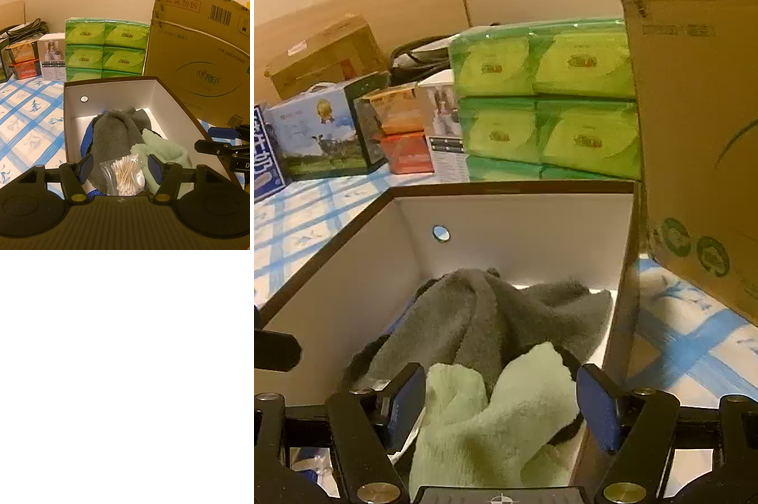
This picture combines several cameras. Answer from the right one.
Operator: Distance from camera: which is greater, the spot at pixel (500, 427) or the spot at pixel (654, 232)?
Robot: The spot at pixel (654, 232)
Operator: Estimate the depth separation of the spot at pixel (491, 60) relative to the spot at pixel (284, 362). In inches, please.
Robot: 11 inches
Operator: Find the distance between the green towel at (496, 422) and the camera. In inches, please.
Robot: 8 inches
Operator: I want to know how far the spot at pixel (603, 175) is from the green towel at (496, 422). In inches, please.
Robot: 12 inches
Operator: Check whether the distance from the camera to the spot at pixel (603, 175) is below 30 inches. Yes or no?
Robot: Yes
Operator: What is the depth value of the spot at pixel (370, 175)? In inches, please.
Robot: 34 inches
